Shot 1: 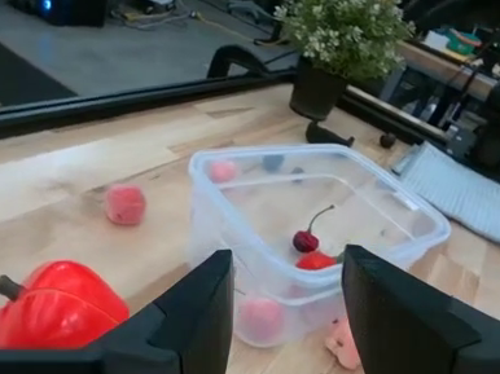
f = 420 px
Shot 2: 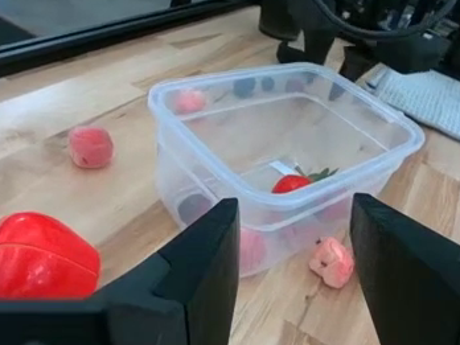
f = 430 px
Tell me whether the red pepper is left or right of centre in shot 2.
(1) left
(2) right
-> (1)
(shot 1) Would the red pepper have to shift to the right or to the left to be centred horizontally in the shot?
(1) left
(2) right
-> (2)
